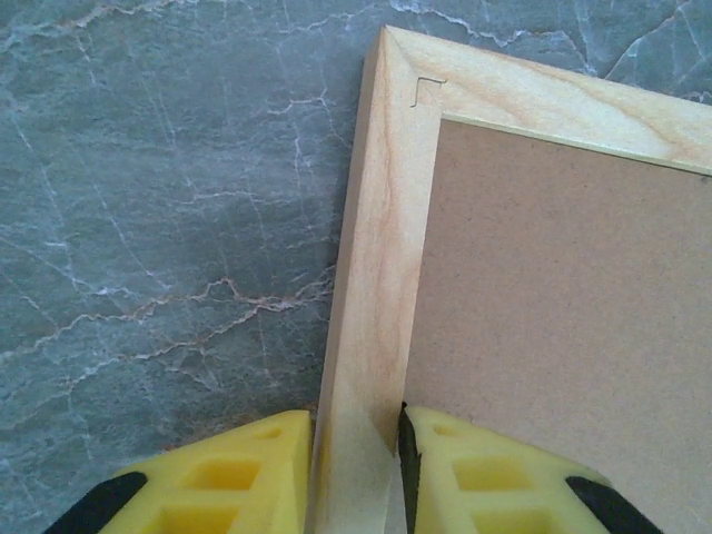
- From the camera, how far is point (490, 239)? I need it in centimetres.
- It's 10.5 cm away.
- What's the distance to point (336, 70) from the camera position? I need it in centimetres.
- Its depth is about 10.0 cm.
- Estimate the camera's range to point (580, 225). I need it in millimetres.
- That's 109 mm.
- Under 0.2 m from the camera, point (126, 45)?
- Yep
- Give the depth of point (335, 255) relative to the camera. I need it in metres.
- It's roughly 0.102 m from the lens.
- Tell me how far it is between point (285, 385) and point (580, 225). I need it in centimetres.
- Around 8.3 cm.
